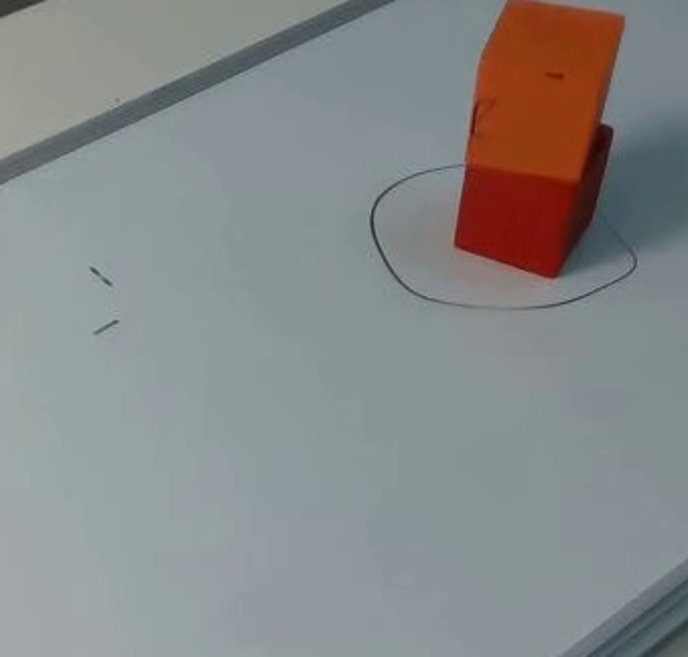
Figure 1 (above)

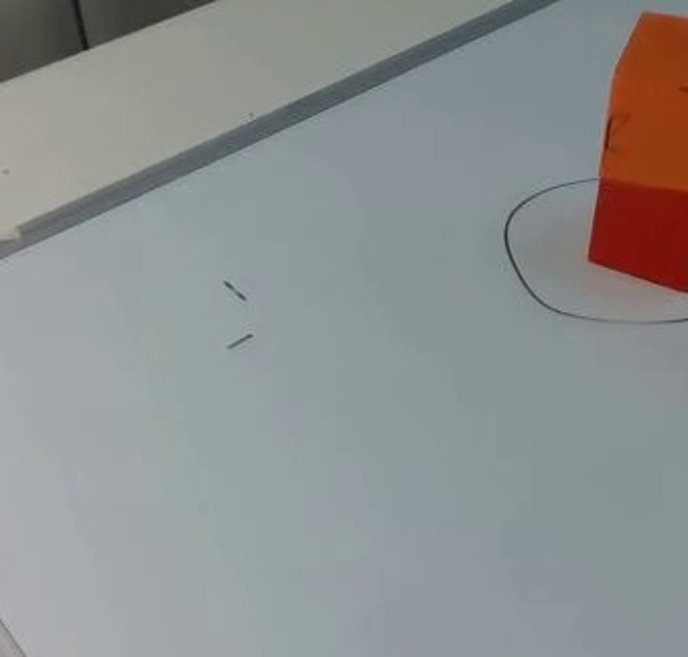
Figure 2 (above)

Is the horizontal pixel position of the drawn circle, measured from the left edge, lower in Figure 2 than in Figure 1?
No.

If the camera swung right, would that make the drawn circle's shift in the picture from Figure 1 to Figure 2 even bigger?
No.

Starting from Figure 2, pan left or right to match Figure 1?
Right.

